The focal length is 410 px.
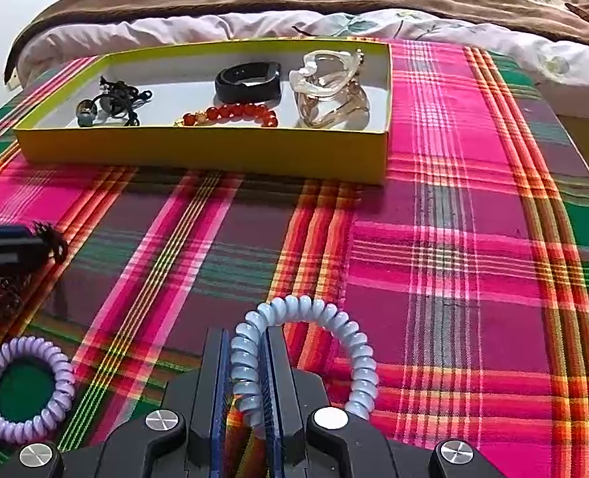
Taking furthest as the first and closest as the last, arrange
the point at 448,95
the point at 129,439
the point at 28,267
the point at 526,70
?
the point at 526,70 → the point at 448,95 → the point at 28,267 → the point at 129,439

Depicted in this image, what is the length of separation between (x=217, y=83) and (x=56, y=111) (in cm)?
15.0

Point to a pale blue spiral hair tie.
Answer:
[310, 343]

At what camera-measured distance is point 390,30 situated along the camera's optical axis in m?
0.60

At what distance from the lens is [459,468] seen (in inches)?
2.36

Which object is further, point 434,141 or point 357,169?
point 434,141

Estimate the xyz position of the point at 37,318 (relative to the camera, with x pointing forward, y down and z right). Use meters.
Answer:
(0.173, 0.041, -0.128)

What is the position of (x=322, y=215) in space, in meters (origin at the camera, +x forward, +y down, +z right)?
(0.213, -0.012, 0.015)

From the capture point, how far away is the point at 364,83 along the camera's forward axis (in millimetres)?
317

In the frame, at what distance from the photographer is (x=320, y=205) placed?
22.0cm

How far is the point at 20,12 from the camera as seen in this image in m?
1.23

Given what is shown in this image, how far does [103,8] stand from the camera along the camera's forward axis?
29.21 inches

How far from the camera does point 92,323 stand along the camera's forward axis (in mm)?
171

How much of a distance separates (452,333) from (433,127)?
0.17 m

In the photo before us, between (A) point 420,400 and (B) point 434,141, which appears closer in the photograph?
(A) point 420,400

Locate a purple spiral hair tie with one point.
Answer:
(26, 390)

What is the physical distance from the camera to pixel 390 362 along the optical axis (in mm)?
152

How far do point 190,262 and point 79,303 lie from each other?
2.38 inches

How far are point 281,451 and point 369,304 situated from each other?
0.11m
